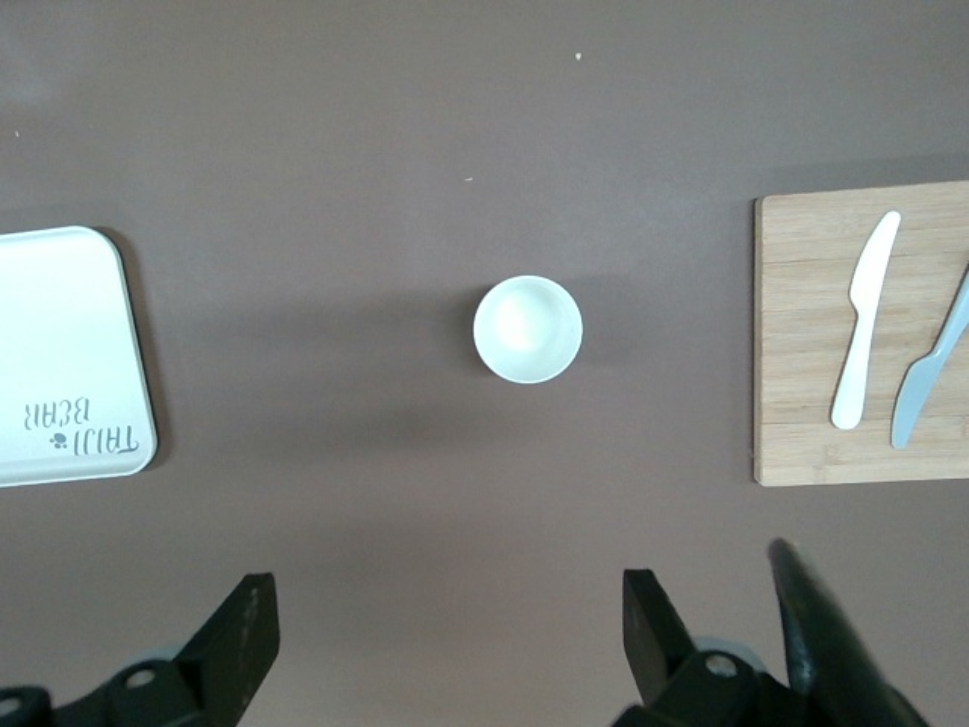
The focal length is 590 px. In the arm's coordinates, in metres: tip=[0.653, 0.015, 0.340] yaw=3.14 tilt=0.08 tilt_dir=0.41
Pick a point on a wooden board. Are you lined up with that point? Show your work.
Wooden board: at (812, 235)
Going straight down, the gripper lands at: (500, 376)
Error right in the image ≈ 0.245 m
Error up in the image ≈ 0.113 m
Image right, in the arm's axes = (cos(yaw), sin(yaw)) = (cos(3.14), sin(3.14)) = (-1.000, 0.002)
Image up, in the arm's axes = (-sin(yaw), cos(yaw)) = (-0.002, -1.000)
Move = error right × image right + error up × image up = 0.245 × (-1.000, 0.002) + 0.113 × (-0.002, -1.000) = (-0.245, -0.113) m
Target = tip + move = (0.653, 0.015) + (-0.245, -0.113) = (0.408, -0.098) m
Distance to move = √((-0.245)² + (-0.113)²) = 0.270 m
Lined up (within 0.02 m)? 0.270 ≥ 0.02, so no
